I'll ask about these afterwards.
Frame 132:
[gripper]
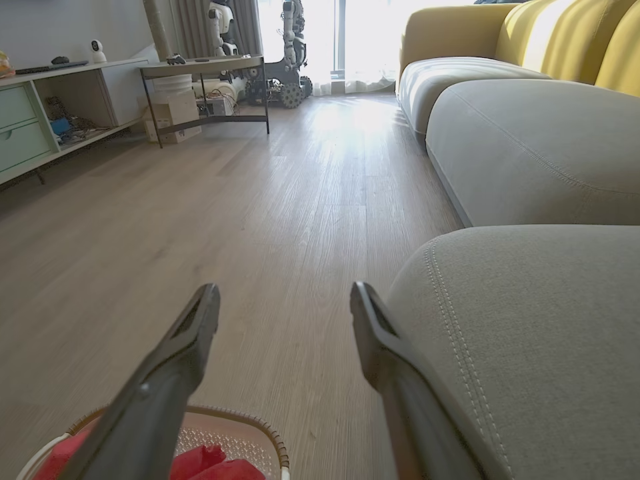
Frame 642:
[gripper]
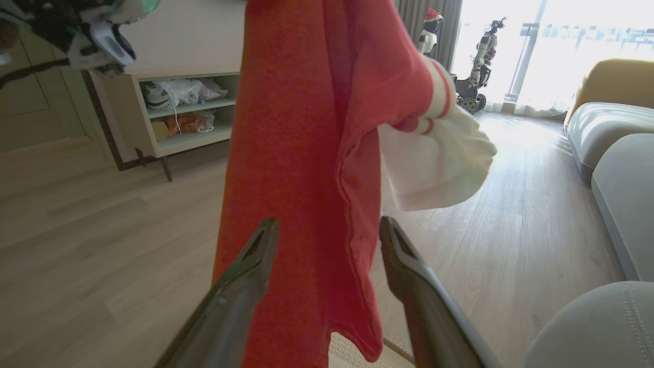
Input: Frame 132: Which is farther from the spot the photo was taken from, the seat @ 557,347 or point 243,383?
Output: Point 243,383.
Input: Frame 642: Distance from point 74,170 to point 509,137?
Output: 3151 mm.
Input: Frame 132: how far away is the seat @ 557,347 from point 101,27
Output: 2976 mm.
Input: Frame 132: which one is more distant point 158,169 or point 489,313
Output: Point 158,169.
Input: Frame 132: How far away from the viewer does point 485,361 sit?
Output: 262 mm.
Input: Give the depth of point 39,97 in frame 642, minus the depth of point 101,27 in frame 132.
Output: -402 mm.
